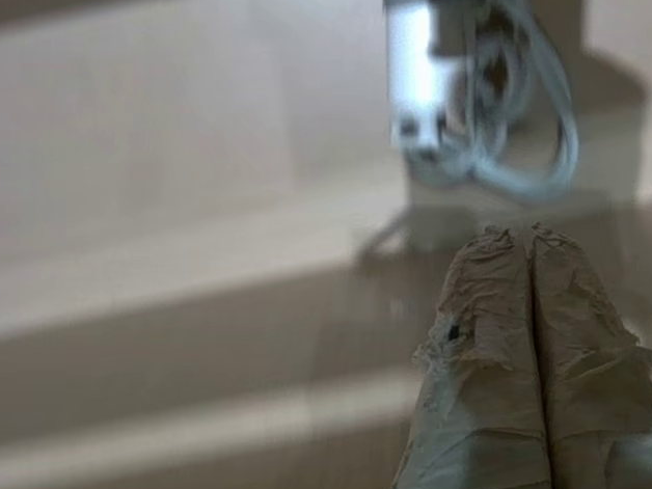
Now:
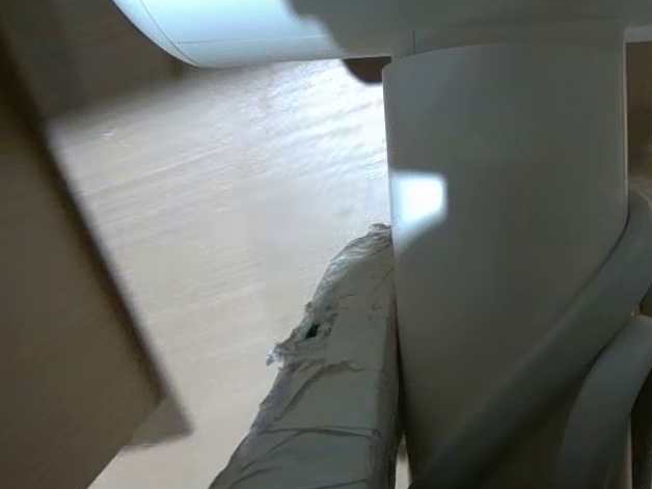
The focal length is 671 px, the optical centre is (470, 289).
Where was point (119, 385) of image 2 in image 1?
out of view
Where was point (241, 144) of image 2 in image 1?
out of view
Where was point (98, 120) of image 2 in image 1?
out of view
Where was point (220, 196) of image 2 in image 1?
out of view
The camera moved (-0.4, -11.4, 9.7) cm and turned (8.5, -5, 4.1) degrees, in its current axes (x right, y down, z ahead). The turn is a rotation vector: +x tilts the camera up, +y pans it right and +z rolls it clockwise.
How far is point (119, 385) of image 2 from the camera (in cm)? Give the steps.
In image 1: out of view, so can't triangulate
Estimated depth ≈ 21.7 cm
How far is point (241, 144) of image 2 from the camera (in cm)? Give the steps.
In image 1: out of view, so can't triangulate
Estimated depth ≈ 20.6 cm
